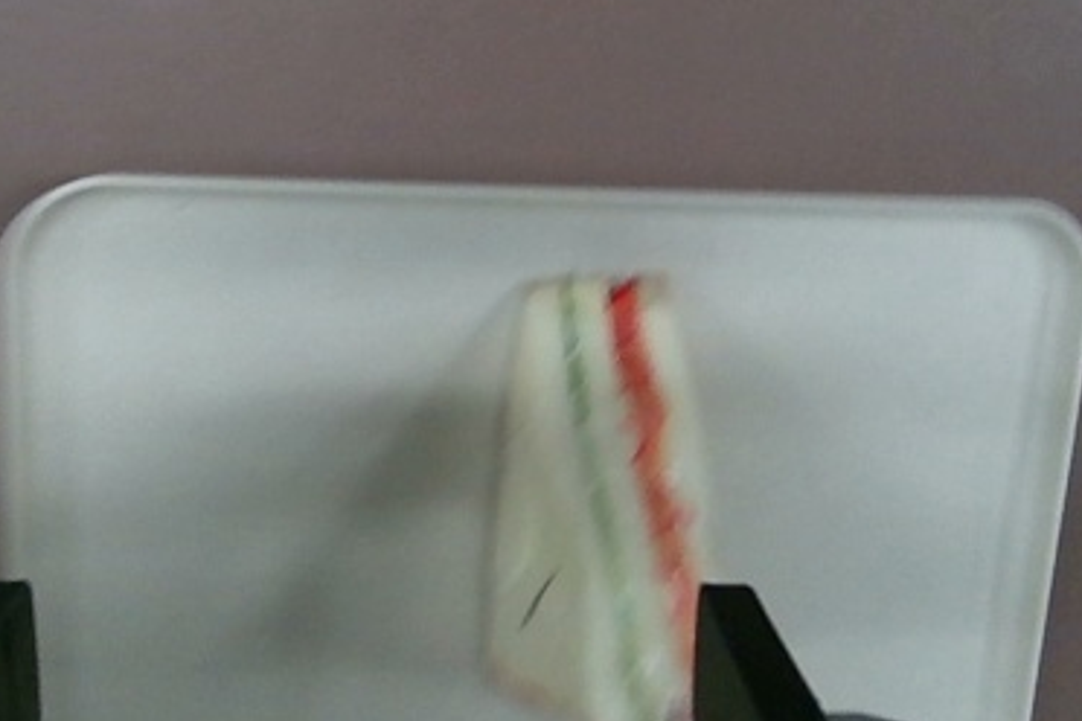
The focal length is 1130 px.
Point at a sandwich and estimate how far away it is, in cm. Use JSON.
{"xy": [603, 513], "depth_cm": 36.1}
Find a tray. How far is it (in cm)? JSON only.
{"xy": [248, 396], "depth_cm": 36.7}
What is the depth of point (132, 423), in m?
0.36
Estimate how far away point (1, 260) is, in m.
0.35
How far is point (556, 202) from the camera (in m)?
0.38
